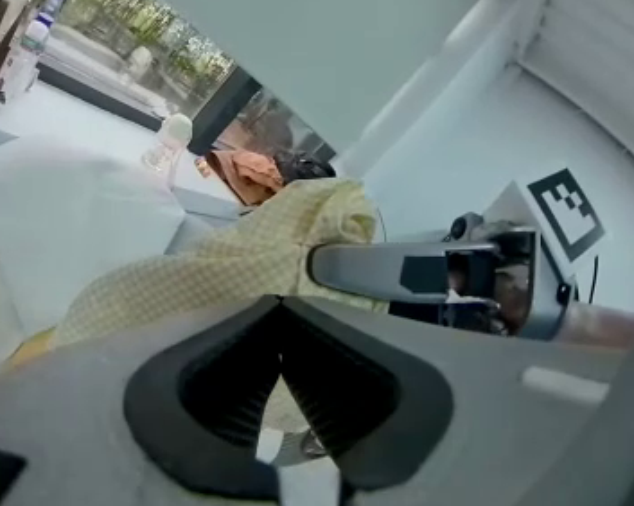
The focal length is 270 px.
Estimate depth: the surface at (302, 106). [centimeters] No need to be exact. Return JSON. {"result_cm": 110}
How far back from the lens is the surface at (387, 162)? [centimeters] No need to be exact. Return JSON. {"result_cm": 174}
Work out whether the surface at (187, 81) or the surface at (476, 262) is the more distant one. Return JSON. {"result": "surface at (187, 81)"}
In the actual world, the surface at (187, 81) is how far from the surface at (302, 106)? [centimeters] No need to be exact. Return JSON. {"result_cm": 55}
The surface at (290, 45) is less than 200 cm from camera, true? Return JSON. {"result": true}
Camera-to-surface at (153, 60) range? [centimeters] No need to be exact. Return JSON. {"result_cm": 81}
